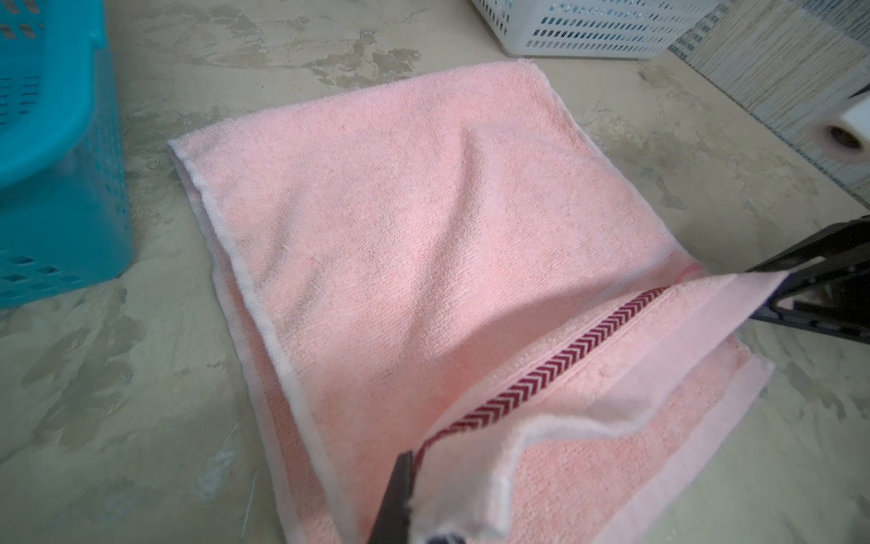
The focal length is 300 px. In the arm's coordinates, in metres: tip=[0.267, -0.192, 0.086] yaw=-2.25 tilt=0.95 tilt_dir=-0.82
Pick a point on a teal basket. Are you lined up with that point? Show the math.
Teal basket: pixel (65, 218)
Where the gripper would land if lowered vertically: (389, 435)
Error right in the picture ≈ -0.139 m
Error up in the picture ≈ 0.075 m
Picture right, in the arm's axes = (cos(yaw), sin(yaw)) = (cos(-2.25), sin(-2.25)) = (-0.628, -0.778)
Picture up, in the arm's axes = (-sin(yaw), cos(yaw)) = (0.778, -0.628)
Move = error right × picture right + error up × picture up = -0.139 × (-0.628, -0.778) + 0.075 × (0.778, -0.628) = (0.146, 0.061) m
New position = tip + move = (0.267, -0.192) + (0.146, 0.061) = (0.413, -0.131) m
Distance to move = √(0.146² + 0.061²) = 0.158 m
Lined up (within 0.02 m)? 0.158 ≥ 0.02, so no
